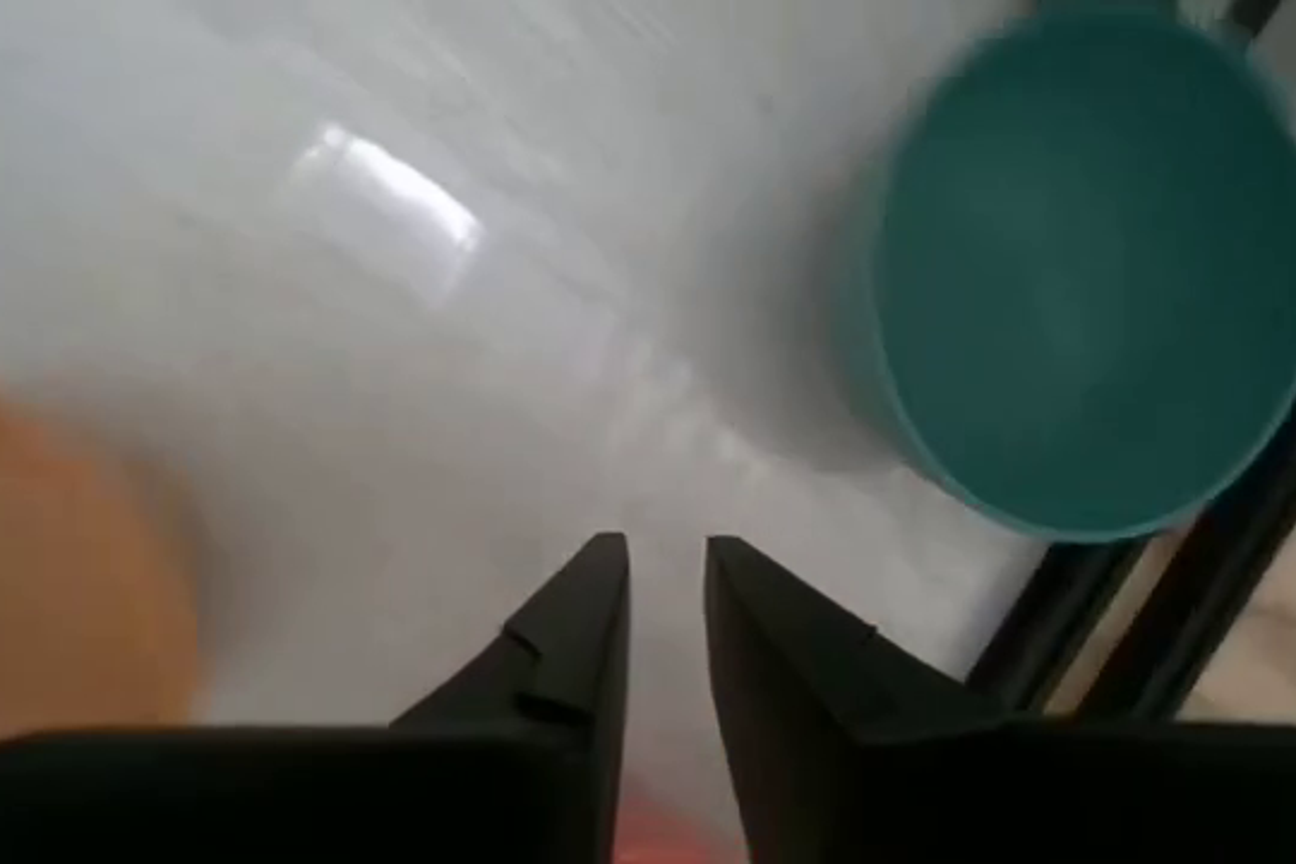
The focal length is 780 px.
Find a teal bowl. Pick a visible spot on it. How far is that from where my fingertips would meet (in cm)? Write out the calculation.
Where the fingertips would meet: at (666, 568), depth ≈ 10.9 cm
Teal bowl: at (1100, 265), depth ≈ 28.3 cm
Ahead = object depth - fingertip depth = 28.3 - 10.9 = 17.4 cm
Right of the fingertips ≈ 17.7 cm
Down from the fingertips ≈ -8.2 cm
Total distance = sqrt(ahead^2 + right^2 + down^2) = sqrt(17.4^2 + 17.7^2 + (-8.2)^2) = 26.1 cm
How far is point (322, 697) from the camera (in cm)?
27.1
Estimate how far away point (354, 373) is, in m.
0.269
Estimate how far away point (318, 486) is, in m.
0.268
